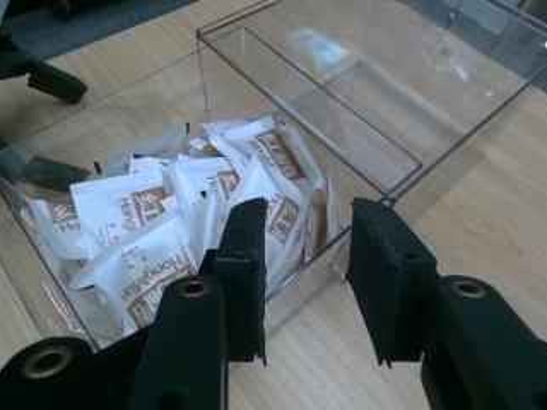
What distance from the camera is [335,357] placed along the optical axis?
0.770ft

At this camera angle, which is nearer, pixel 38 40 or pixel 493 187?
pixel 493 187

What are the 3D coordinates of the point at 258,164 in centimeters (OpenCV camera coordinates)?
(-0.9, -2.4, 22.7)

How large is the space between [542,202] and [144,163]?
1.026 feet

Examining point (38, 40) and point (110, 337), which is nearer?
point (110, 337)

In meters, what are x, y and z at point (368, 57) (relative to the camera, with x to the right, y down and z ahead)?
(0.097, -0.151, 0.377)

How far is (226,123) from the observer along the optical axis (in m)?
0.27

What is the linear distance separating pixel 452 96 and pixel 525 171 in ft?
0.30

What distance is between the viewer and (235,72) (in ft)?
0.71

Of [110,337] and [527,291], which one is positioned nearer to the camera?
[110,337]

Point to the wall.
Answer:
(305, 286)

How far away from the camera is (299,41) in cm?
30.0

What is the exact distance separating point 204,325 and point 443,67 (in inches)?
13.13

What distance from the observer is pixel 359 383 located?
227mm

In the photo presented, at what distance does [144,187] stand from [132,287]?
6.4 centimetres

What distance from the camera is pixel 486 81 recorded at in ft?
0.97

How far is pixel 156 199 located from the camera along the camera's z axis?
21.6 centimetres

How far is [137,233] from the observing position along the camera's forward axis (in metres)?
0.19

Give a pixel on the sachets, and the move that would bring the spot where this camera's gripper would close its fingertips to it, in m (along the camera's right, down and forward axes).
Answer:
(141, 212), offset (-0.084, -0.002, 0.097)
